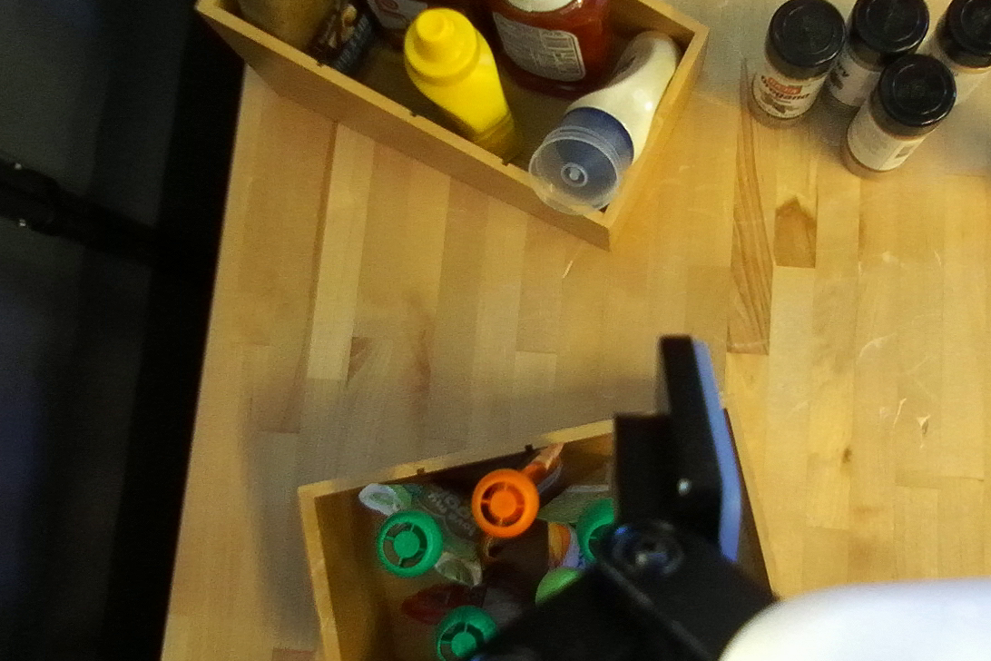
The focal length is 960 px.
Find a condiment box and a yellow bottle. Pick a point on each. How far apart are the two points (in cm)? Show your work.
Condiment box: pixel (374, 103), depth ≈ 57.2 cm
Yellow bottle: pixel (452, 69), depth ≈ 52.3 cm
Difference across the image ≈ 5.4 cm
Depth difference = 57.2 − 52.3 = 4.9 cm
Total distance = √(difference across the image² + depth difference²) = √(5.4² + 4.9²) = 7.3 cm
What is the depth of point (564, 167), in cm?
55.5
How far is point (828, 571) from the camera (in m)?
0.607
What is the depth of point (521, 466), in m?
0.563
